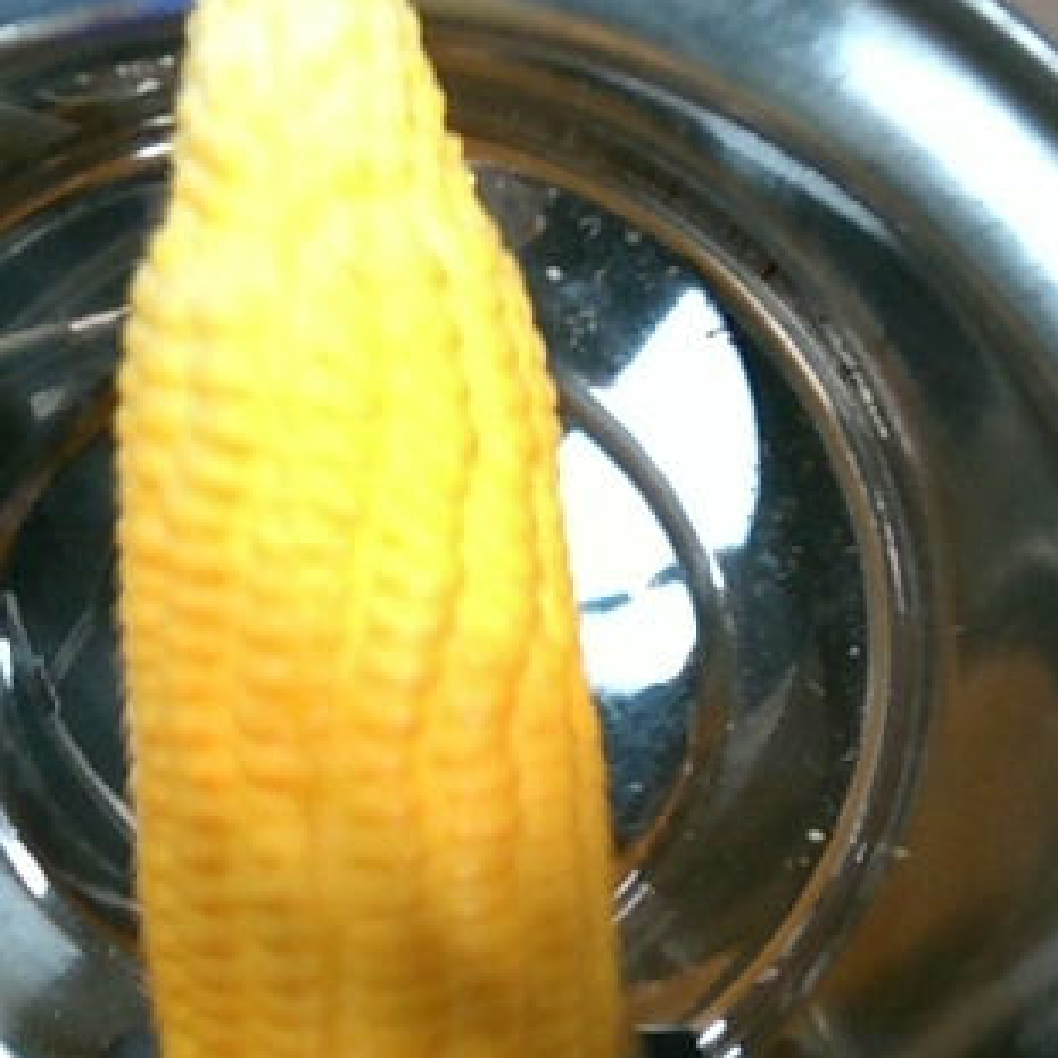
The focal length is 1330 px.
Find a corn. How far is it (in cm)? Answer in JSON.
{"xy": [363, 735], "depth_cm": 13.1}
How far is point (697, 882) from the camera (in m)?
0.26
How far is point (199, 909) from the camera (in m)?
0.14
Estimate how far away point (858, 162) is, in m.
0.15
